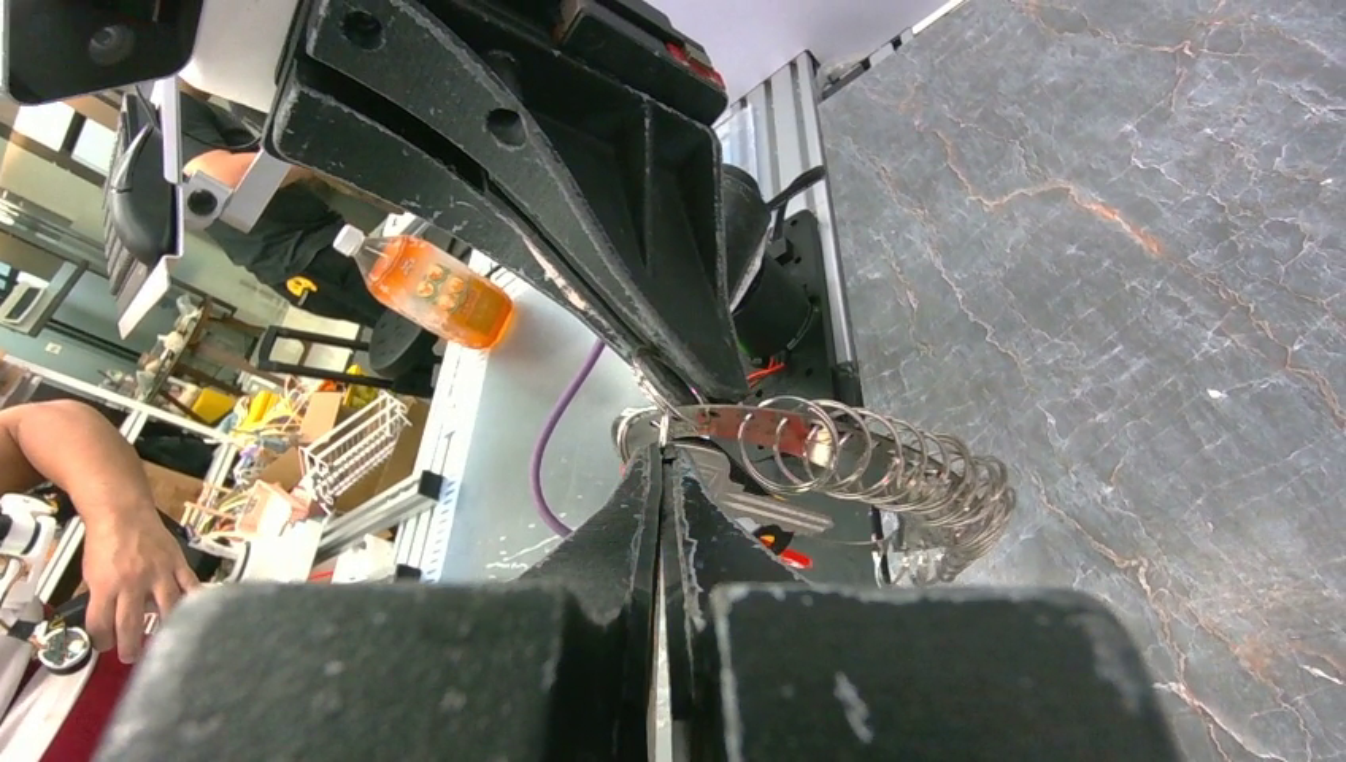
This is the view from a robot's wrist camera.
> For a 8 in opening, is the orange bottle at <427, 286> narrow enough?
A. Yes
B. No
A
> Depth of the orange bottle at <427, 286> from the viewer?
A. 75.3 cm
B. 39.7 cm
A
